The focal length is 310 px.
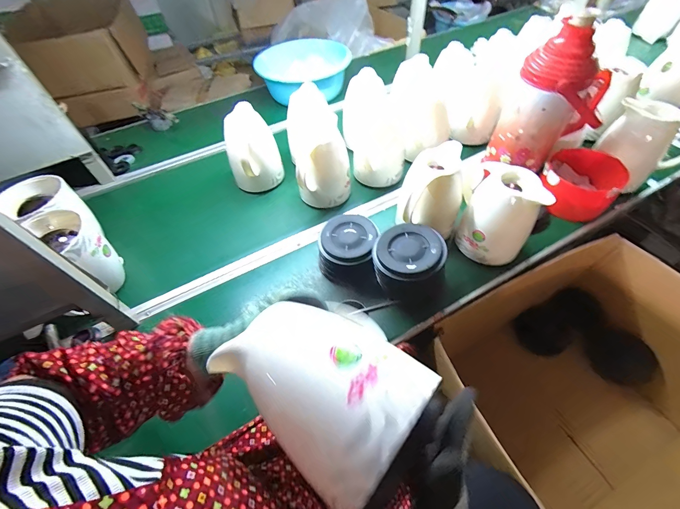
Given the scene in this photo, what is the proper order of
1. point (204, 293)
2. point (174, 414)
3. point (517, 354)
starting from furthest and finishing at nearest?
point (517, 354)
point (204, 293)
point (174, 414)

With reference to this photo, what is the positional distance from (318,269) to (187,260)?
54.7 centimetres

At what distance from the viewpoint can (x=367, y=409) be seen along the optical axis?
0.248 m

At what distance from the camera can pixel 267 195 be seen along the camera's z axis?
94.7 cm

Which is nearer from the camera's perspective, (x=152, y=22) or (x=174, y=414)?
(x=174, y=414)

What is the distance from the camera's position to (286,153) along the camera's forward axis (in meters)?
1.018

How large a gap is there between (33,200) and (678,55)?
1.808 meters

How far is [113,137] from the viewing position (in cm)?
98.5

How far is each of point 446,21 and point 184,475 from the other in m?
2.718

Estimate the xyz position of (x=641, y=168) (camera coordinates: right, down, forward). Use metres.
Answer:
(0.799, -0.228, 0.814)

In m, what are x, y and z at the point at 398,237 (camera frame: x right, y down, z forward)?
(0.124, -0.036, 0.648)

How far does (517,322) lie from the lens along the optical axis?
3.460 feet

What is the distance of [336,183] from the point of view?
84.0 cm

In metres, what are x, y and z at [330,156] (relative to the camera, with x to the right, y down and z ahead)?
(-0.023, -0.248, 0.776)

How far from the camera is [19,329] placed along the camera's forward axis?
0.575m

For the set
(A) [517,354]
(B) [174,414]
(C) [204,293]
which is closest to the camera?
(B) [174,414]

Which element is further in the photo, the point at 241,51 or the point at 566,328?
the point at 241,51

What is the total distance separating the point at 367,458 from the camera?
0.231 m

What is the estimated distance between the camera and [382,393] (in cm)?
25.7

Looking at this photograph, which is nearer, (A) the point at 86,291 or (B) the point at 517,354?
(A) the point at 86,291

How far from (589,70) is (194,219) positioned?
44.37 inches

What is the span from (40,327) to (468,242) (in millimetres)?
917

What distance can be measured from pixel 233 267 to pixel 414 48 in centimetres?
108.0
